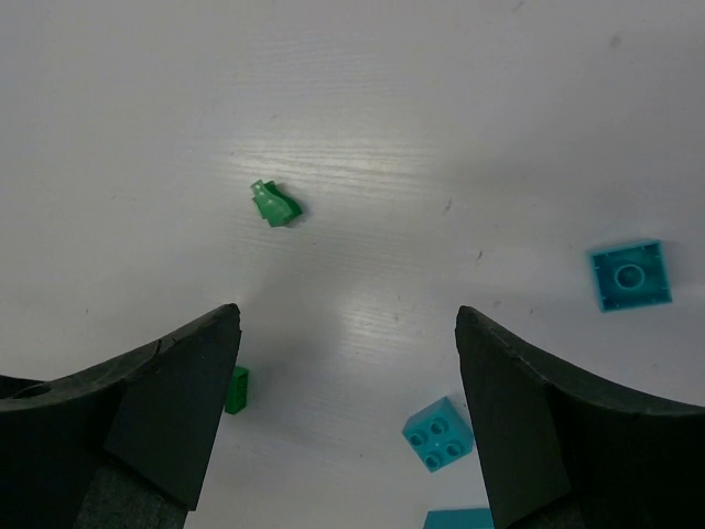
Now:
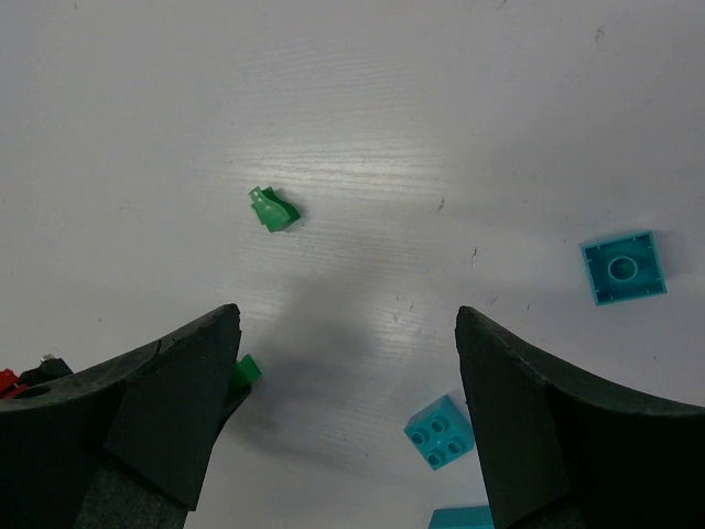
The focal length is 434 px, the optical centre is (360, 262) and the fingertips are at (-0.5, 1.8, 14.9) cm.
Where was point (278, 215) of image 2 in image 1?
[280, 210]
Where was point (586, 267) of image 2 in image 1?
[593, 274]
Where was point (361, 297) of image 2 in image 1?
[363, 296]
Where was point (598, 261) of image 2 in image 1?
[605, 269]
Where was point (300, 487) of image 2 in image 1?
[291, 487]
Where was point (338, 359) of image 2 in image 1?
[336, 359]
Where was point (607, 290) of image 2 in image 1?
[613, 297]
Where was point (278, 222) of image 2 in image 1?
[279, 216]
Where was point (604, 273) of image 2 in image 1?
[610, 281]
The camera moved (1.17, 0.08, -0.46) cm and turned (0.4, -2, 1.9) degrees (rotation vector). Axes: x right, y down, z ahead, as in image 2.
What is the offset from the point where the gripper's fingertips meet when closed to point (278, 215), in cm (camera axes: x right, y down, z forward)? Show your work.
Same point in image 1: (280, 210)
Lens distortion: small
With the camera's turn undone = (280, 210) rotated by (-0.4, 2, -1.9) degrees = (294, 216)
Shift in x = 294 − 278 = 16 px
Pixels from centre = 294 − 360 = -66 px
Depth = (focal length × move right − pixels from centre × move ahead) ÷ shift = (434 × 1.17 − (-66) × (-0.46)) ÷ 16 = (507.78 − 30.36) ÷ 16 = 477.42 ÷ 16 = 29.8 cm
Right of the camera = (x − centre x) × depth ÷ focal length = (278 − 360) × 29.8 ÷ 434 = -5.6 cm
Down from the camera = (y − centre y) × depth ÷ focal length = (215 − 262) × 29.8 ÷ 434 = -3.2 cm
From the fingertips = (right, down, depth) − fingertips = (-5.6, -3.2, 29.8) − (-0.5, 1.8, 14.9) = (-5.1, -5.0, 14.9) cm
If I closed now, would that point be between the fingertips? no
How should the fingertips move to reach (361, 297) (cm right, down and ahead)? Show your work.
Same point in image 1: (363, 296)
Lens distortion: small
With the camera's turn undone = (363, 296) rotated by (-0.4, 2, -1.9) degrees = (379, 299)
Shift in x = 379 − 361 = 18 px
Pixels from centre = 379 − 360 = 19 px
Depth = (focal length × move right − pixels from centre × move ahead) ÷ shift = (434 × 1.17 − 19 × (-0.46)) ÷ 18 = (507.78 − (-8.74)) ÷ 18 = 516.52 ÷ 18 = 28.7 cm
Right of the camera = (x − centre x) × depth ÷ focal length = (361 − 360) × 28.7 ÷ 434 = 0.1 cm
Down from the camera = (y − centre y) × depth ÷ focal length = (297 − 262) × 28.7 ÷ 434 = 2.3 cm
From the fingertips = (right, down, depth) − fingertips = (0.1, 2.3, 28.7) − (-0.5, 1.8, 14.9) = (0.6, 0.5, 13.8) cm
If I closed now, would that point be between the fingertips? no
